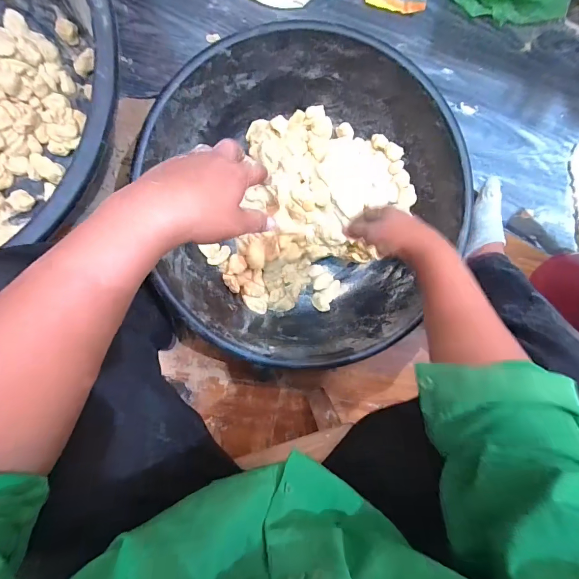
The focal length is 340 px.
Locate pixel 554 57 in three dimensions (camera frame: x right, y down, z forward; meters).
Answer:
(0.587, -0.513, 0.744)

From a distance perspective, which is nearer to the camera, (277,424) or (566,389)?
(566,389)

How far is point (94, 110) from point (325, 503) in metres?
0.504

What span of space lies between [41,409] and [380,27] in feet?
2.836

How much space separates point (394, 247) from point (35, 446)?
363 millimetres

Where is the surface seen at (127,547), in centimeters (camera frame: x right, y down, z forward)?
(-9.4, 15.0, 19.5)

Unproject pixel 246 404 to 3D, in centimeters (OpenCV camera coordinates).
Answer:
(-9.3, 25.3, 73.7)

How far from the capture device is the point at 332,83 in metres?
0.634

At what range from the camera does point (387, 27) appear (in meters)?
0.700

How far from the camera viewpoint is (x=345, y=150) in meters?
0.687

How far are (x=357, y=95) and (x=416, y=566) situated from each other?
2.263 feet

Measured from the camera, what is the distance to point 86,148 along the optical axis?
1.377 ft

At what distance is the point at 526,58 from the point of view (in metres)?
0.734

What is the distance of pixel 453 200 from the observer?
591mm

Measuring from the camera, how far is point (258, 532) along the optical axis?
0.760ft

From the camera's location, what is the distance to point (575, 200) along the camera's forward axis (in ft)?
2.512

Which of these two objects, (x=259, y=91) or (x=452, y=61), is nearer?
(x=259, y=91)

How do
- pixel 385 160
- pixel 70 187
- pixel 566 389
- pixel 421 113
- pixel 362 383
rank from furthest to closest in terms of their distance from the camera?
pixel 362 383 > pixel 385 160 > pixel 421 113 > pixel 70 187 > pixel 566 389

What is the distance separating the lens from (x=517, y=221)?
2.516ft

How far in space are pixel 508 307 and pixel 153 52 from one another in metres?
0.784

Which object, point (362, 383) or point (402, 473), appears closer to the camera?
point (402, 473)

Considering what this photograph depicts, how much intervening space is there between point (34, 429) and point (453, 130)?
65.8 cm

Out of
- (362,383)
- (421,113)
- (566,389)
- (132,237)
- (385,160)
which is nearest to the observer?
(132,237)
